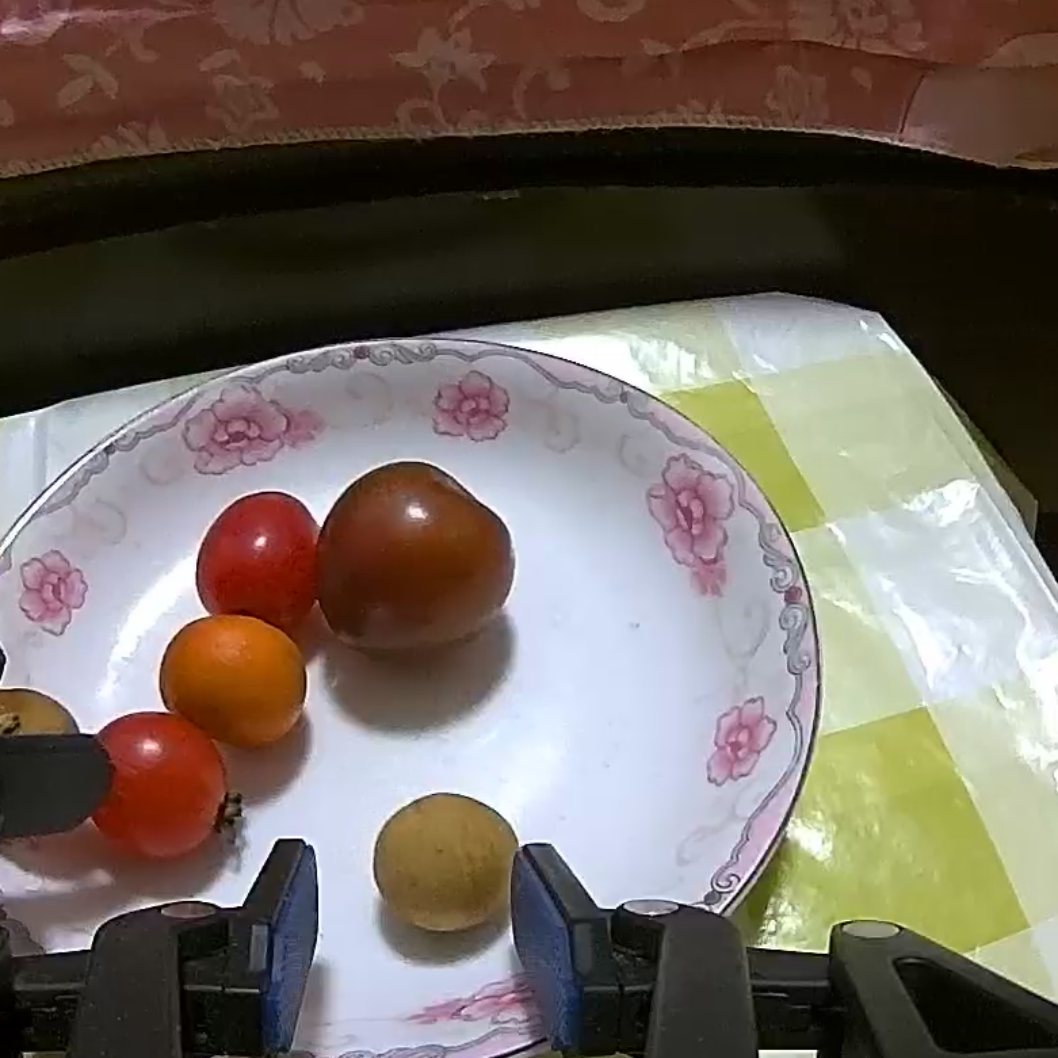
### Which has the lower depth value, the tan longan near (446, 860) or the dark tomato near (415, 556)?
the tan longan

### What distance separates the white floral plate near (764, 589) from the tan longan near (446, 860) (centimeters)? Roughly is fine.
9 centimeters

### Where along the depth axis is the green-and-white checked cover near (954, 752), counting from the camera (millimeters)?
194 millimeters

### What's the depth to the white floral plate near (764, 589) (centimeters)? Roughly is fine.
19 centimeters

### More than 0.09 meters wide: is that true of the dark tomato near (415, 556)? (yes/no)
no

